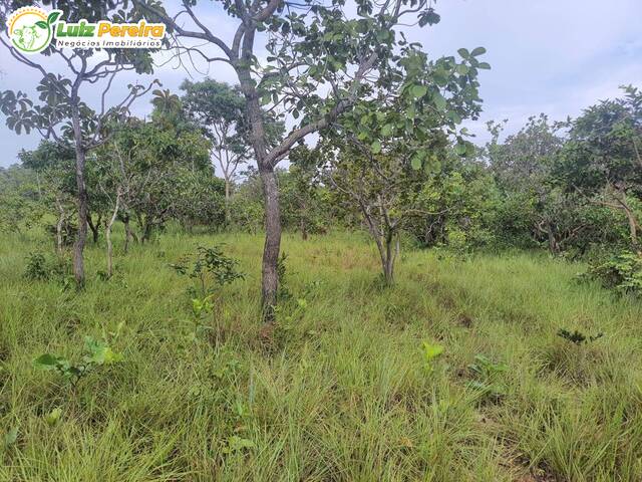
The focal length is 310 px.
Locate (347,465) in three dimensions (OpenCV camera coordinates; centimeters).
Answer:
(12, 101, 138)

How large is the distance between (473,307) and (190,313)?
314cm

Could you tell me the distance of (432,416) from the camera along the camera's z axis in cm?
166

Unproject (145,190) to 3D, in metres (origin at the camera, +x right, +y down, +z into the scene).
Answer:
(-3.69, -1.07, 6.43)

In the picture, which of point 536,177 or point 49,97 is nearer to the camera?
point 49,97

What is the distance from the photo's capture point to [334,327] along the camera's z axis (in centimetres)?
283

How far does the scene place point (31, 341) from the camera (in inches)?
84.0

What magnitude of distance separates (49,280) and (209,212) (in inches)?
299

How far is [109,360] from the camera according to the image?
1.60m

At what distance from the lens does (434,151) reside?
7.64 feet

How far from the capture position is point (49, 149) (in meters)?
5.42

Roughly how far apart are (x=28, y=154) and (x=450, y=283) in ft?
38.2

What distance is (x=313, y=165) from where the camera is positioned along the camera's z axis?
4293mm

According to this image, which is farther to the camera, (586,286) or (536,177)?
(536,177)

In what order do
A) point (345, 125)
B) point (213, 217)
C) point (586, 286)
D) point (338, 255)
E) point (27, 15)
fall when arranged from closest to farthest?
point (345, 125)
point (27, 15)
point (586, 286)
point (338, 255)
point (213, 217)

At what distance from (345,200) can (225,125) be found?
45.2ft

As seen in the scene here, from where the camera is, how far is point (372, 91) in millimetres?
3057

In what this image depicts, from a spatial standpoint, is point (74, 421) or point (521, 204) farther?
point (521, 204)

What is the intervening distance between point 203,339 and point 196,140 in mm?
5642

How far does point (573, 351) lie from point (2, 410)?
3.73m

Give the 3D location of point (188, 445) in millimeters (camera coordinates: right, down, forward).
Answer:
(-619, 951, 1423)

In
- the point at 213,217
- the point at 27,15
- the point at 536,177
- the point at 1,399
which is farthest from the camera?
the point at 213,217

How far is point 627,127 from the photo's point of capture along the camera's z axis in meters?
4.03
